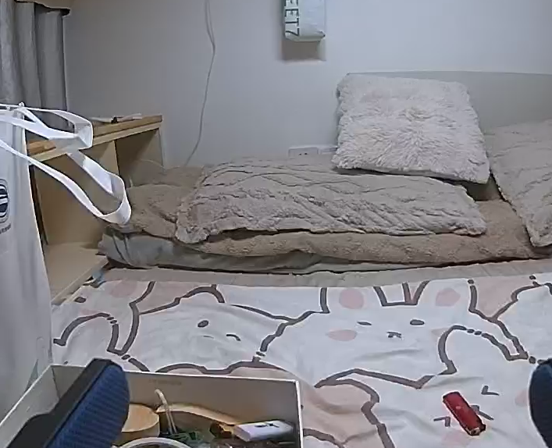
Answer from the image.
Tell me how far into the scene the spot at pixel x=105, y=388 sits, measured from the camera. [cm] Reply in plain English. Approximately 10.3 cm.
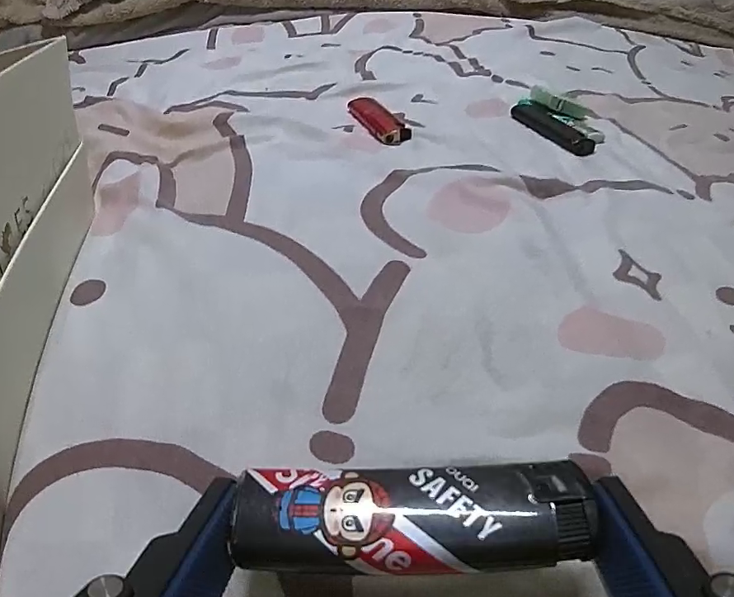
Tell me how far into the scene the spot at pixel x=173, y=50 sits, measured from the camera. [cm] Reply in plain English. Approximately 55.3 cm.
